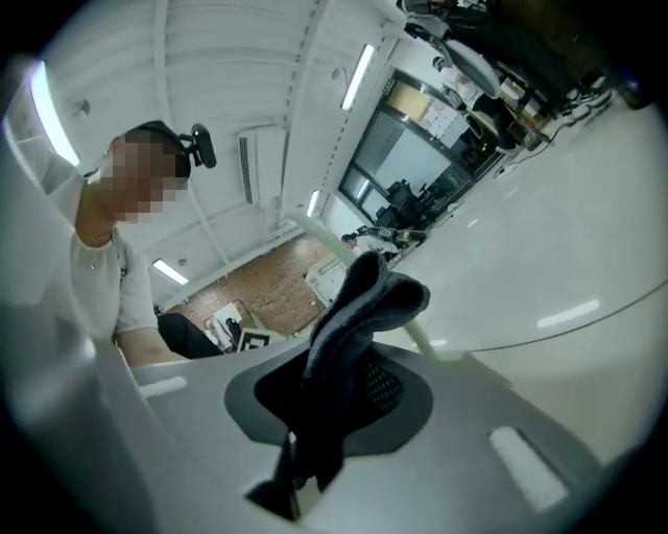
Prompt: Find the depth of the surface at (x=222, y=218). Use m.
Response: 2.813 m

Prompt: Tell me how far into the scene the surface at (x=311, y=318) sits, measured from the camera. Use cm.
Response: 388.5 cm

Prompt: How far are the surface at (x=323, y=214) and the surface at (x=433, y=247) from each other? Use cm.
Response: 478.2 cm

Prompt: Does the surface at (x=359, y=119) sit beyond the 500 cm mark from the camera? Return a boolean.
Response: false

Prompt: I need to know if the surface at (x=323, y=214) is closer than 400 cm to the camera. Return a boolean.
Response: false

